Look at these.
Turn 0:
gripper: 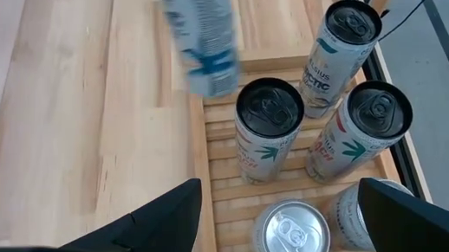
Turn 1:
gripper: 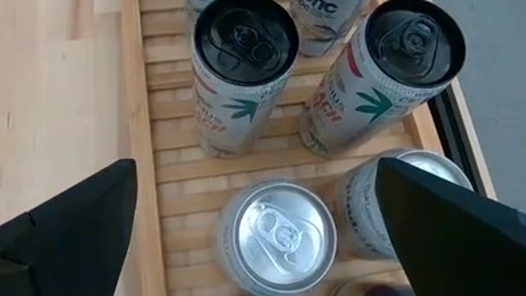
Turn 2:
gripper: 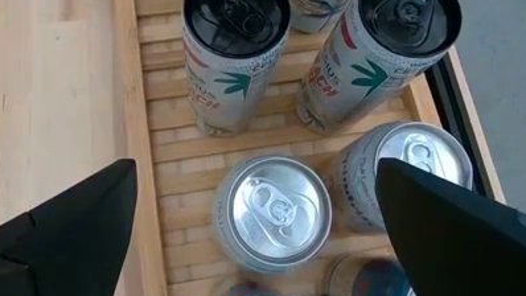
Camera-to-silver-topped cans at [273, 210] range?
roughly 22.4cm
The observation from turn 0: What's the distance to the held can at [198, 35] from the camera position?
roughly 22.4cm
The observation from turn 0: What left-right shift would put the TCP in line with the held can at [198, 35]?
left 5.7cm
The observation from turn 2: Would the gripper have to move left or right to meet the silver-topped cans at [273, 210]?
right
